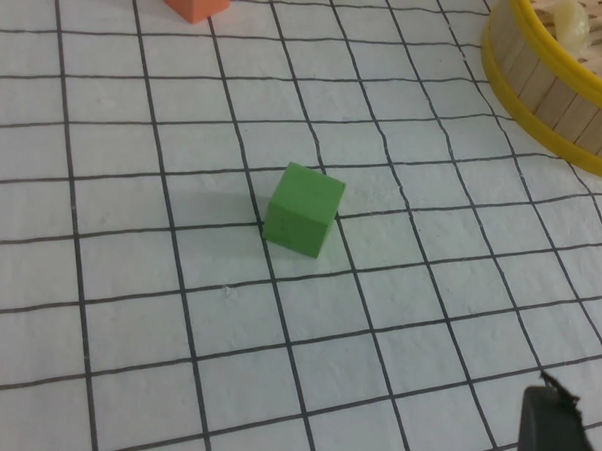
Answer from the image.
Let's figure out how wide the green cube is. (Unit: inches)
1.4 inches.
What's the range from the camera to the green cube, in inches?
14.8 inches.
